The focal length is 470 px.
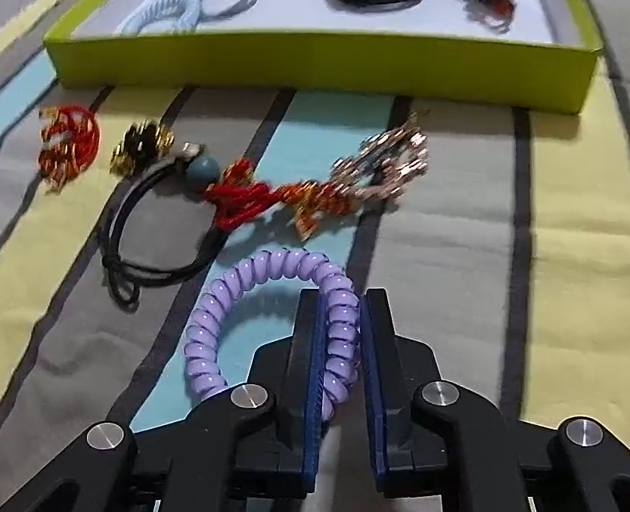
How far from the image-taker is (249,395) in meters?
0.079

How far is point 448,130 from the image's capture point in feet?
0.571

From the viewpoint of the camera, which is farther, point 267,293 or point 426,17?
point 426,17

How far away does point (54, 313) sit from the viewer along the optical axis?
0.149 meters

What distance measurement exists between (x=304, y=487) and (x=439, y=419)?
0.96 inches

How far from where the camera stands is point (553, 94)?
16.6 centimetres

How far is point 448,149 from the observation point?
169 mm

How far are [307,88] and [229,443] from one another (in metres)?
0.165

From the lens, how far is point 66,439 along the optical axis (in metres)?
0.122

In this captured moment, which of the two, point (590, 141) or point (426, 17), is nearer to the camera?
point (590, 141)

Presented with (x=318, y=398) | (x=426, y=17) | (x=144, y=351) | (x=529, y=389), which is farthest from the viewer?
(x=426, y=17)

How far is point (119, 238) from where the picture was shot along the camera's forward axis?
6.45 inches

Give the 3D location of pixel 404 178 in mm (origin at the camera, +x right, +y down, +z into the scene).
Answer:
(32, -27, 161)

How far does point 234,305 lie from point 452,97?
122mm

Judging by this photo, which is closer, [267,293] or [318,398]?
[318,398]

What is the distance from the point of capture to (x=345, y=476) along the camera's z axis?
11.2 cm

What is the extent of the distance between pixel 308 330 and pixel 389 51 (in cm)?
12.3

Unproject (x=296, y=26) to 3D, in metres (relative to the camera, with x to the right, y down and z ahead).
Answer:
(-0.011, -0.121, 0.226)

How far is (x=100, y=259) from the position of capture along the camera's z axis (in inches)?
6.33

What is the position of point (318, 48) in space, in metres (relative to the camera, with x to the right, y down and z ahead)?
(0.001, -0.084, 0.175)

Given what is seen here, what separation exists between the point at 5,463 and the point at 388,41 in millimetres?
207

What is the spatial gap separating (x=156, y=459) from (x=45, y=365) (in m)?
0.096

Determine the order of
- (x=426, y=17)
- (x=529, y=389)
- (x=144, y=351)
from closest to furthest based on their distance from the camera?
(x=529, y=389)
(x=144, y=351)
(x=426, y=17)
